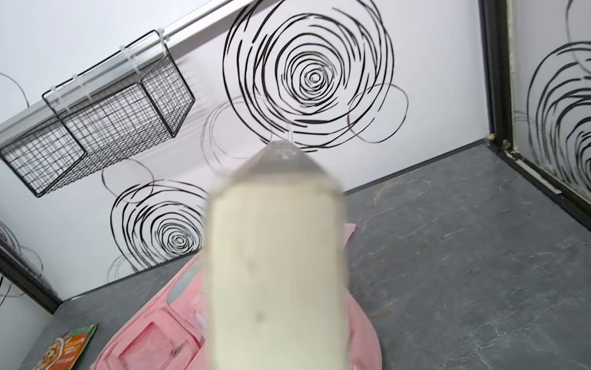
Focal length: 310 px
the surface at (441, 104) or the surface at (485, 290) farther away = the surface at (441, 104)
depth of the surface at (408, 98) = 61.9 centimeters
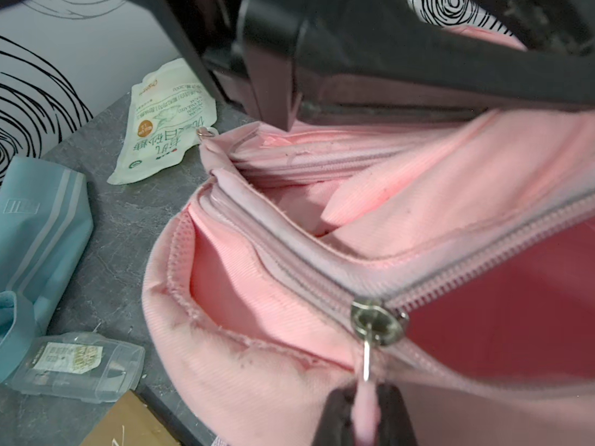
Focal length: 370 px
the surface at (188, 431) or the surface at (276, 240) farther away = the surface at (188, 431)
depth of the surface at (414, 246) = 8.5 centimeters
